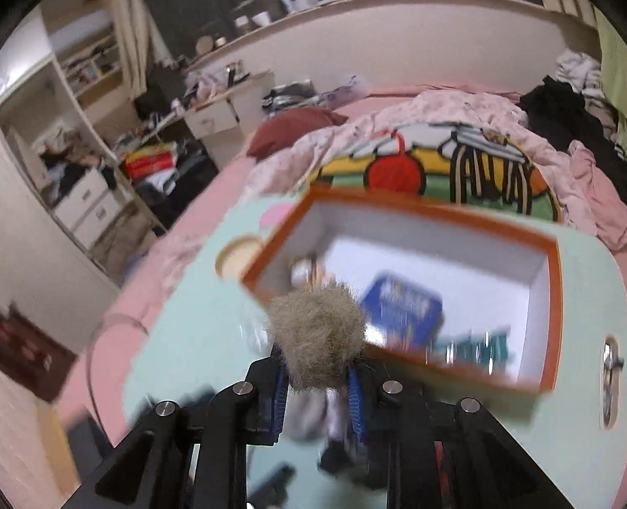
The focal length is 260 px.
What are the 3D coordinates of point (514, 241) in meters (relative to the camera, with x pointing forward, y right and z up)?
(0.174, 0.175, 0.014)

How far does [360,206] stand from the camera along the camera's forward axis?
25.7 cm

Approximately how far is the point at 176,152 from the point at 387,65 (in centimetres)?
135.5

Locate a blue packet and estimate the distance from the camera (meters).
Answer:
[403,311], 0.197 meters

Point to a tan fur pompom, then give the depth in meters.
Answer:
[316,336], 0.094 meters

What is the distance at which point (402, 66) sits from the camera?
0.978 m

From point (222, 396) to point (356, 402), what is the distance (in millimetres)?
45

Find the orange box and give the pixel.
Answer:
[549,305]

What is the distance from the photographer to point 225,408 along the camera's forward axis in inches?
2.52

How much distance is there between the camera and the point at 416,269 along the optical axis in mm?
248

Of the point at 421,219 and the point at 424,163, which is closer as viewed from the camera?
the point at 421,219

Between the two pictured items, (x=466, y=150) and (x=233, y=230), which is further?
(x=233, y=230)

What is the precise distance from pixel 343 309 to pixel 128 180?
179.4 cm

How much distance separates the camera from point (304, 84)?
1208mm

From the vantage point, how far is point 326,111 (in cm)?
97.4

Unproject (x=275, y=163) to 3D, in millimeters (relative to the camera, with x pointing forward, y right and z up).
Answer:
(673, -105, 251)

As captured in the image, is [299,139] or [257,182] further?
[299,139]

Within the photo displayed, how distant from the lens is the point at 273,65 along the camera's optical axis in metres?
1.221

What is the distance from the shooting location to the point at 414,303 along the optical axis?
7.80 inches

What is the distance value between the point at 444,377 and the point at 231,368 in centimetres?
20.1
